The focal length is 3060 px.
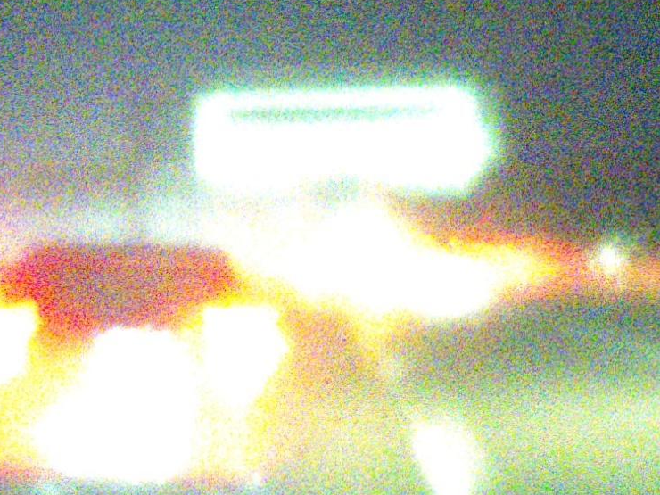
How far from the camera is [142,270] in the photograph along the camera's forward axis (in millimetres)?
14518

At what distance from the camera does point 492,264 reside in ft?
227

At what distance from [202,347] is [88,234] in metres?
0.76

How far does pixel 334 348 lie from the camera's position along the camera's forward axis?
1428 centimetres

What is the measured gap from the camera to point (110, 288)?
1439 cm

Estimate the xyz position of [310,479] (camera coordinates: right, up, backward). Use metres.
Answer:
(-0.09, -1.07, -14.13)

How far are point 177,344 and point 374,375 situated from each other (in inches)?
36.6

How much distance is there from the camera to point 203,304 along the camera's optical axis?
47.2 feet

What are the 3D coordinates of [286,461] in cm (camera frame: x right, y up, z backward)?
(-20, -99, -1425)

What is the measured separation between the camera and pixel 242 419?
46.7 ft

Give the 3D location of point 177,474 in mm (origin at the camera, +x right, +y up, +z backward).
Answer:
(-704, -1040, -14129)

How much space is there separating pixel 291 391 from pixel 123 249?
104 centimetres

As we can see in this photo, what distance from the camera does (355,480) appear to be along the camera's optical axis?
46.8ft

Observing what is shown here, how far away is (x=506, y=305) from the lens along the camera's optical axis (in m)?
68.9

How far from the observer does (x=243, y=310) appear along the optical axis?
1432 cm
